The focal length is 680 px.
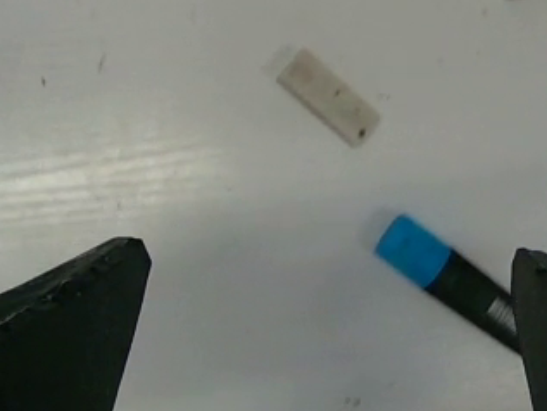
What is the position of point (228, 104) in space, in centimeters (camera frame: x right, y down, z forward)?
(-2.2, -5.1, 34.6)

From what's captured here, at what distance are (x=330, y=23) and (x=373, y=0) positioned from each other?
0.089 ft

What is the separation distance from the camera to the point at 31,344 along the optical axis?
0.345ft

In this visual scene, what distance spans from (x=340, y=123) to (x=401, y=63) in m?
0.05

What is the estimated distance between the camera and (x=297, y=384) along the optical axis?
35.0 centimetres

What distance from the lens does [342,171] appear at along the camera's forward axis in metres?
0.35

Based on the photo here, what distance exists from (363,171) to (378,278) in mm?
57

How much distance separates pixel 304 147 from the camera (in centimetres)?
35.1

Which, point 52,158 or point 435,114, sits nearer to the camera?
point 52,158

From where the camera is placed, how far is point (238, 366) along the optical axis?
0.35 m

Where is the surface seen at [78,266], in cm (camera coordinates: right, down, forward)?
(-3.5, 1.1, 12.8)

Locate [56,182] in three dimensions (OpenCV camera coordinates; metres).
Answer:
(-0.103, -0.011, 0.336)

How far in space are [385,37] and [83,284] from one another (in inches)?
10.69

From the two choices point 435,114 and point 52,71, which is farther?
point 435,114

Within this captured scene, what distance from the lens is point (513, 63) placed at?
1.198 feet

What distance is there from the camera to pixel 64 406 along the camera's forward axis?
117 mm

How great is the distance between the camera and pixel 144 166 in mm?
341

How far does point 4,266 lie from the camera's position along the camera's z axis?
333 millimetres

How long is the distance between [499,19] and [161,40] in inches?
7.25

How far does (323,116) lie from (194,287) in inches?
4.21
